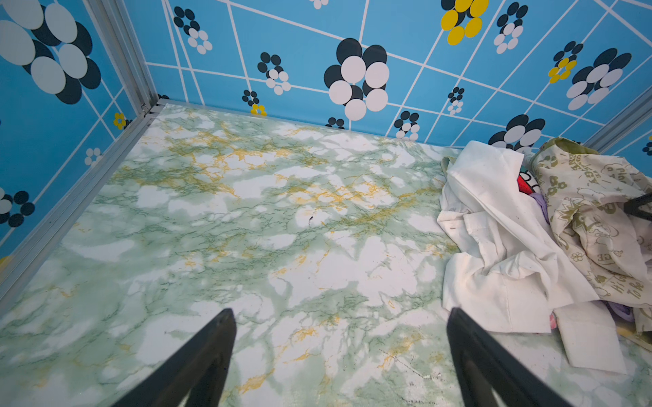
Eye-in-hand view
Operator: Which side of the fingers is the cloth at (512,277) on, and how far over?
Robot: Compared with the fingertips, the cloth at (512,277) sits off to the side by 280 mm right.
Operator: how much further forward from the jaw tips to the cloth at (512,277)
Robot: Looking down the gripper's axis, the fingertips are behind the cloth at (512,277) by 200 mm.
